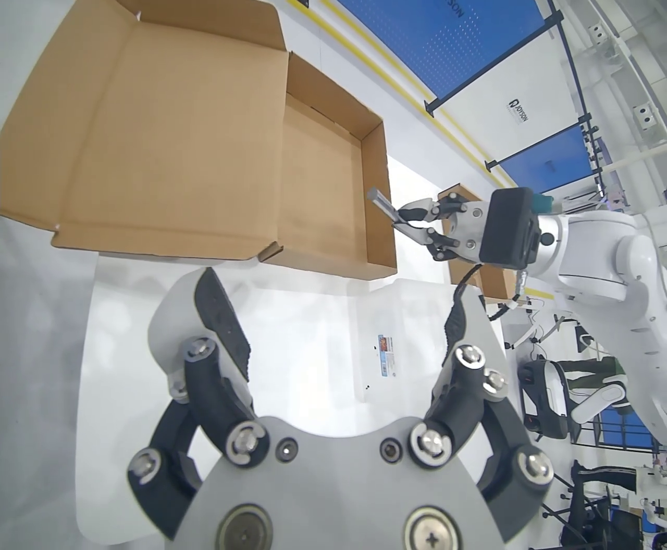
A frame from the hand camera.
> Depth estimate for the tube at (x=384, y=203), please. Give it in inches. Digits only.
11
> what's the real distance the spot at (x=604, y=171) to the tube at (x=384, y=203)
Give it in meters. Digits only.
5.58
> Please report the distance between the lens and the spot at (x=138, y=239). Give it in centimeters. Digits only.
22
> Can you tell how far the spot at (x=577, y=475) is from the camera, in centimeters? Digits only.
233
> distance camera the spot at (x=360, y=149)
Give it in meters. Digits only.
0.53
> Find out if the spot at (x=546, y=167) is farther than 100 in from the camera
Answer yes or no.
yes
